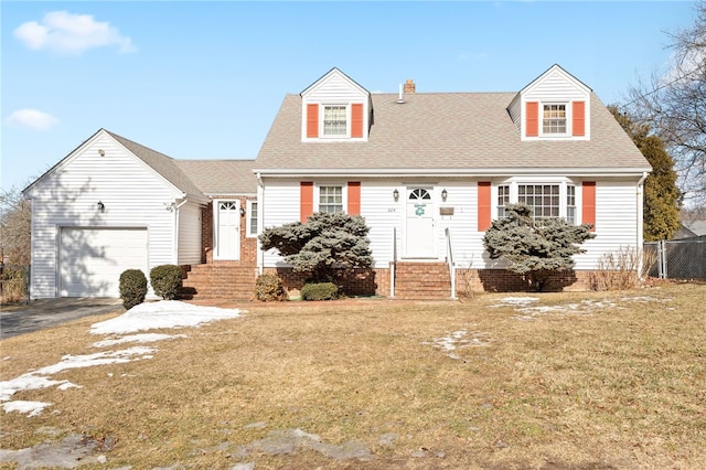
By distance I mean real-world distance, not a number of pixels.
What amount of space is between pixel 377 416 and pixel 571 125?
14.1 m

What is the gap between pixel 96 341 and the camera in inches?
326

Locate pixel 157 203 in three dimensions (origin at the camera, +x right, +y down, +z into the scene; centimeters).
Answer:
(-647, -104, 1545)

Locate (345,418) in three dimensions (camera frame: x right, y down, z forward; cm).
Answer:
(-7, 183, 466)

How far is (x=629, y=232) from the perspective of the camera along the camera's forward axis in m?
14.6

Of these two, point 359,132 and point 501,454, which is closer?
point 501,454

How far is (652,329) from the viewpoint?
7664mm

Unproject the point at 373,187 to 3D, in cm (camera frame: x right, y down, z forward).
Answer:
(66, -155, 1514)

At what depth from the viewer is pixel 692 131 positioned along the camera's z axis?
66.4 ft

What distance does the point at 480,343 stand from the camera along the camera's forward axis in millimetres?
7246

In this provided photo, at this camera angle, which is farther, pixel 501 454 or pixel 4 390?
pixel 4 390

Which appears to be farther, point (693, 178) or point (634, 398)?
point (693, 178)

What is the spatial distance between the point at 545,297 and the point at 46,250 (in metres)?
15.5

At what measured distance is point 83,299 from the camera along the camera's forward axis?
15195 mm

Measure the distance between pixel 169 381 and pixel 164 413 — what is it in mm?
1058

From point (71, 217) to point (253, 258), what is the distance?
20.0ft

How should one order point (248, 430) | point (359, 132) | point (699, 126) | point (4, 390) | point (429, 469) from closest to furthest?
point (429, 469), point (248, 430), point (4, 390), point (359, 132), point (699, 126)

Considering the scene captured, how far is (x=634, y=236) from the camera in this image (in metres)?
14.6

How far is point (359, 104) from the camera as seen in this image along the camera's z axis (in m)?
16.1

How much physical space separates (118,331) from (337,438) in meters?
6.52

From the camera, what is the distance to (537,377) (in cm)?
554

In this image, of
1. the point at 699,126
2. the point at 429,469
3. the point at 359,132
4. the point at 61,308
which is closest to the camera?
the point at 429,469

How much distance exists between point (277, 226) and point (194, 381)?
8901mm
